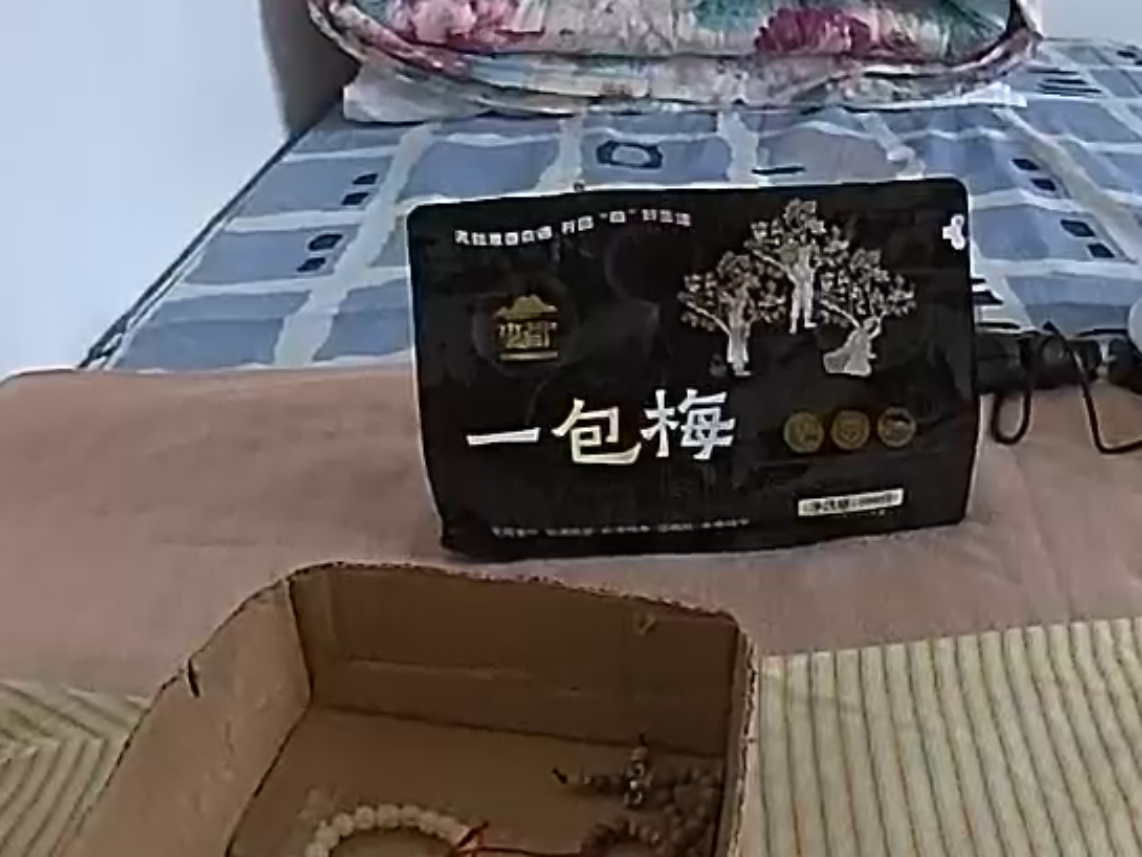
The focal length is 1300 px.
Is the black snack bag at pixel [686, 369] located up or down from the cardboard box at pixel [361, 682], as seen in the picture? Up.
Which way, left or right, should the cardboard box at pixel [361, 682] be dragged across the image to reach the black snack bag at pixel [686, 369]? Right.
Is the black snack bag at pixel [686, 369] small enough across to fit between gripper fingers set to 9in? Yep.
